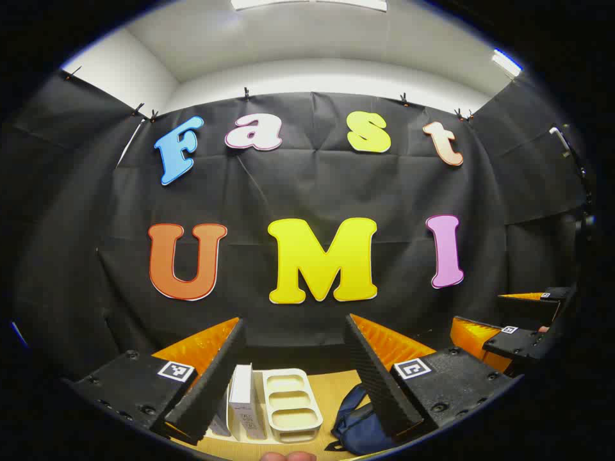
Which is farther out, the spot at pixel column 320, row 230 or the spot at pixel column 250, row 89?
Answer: spot at pixel column 250, row 89
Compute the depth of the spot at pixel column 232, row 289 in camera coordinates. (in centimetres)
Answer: 54.5
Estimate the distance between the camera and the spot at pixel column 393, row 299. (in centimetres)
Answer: 56.1
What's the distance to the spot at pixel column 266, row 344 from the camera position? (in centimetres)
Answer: 52.3
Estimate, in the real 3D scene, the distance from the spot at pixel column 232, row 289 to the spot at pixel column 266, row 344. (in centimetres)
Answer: 22.0
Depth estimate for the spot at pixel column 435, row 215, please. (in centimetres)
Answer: 59.2
